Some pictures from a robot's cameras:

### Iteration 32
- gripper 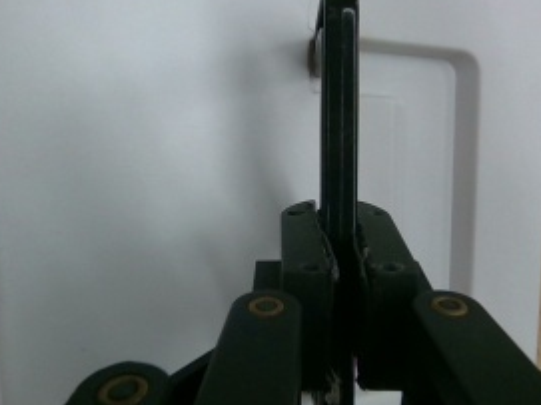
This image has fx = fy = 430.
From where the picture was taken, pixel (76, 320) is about 131 millimetres away.
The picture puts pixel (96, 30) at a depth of 116 millimetres.

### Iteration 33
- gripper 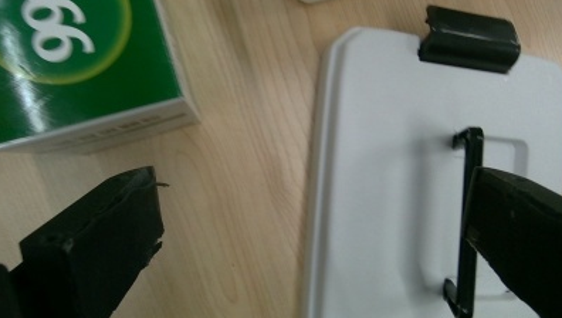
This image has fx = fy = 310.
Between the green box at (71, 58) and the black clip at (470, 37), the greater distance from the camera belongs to the black clip.
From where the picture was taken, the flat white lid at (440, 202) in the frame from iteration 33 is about 200 millimetres away.
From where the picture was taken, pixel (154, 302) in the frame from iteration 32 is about 135 millimetres away.
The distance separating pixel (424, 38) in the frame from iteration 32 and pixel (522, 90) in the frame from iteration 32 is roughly 43 millimetres.
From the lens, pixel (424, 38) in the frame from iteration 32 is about 134 millimetres away.
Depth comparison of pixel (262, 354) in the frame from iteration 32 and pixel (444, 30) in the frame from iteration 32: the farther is pixel (444, 30) in the frame from iteration 32.
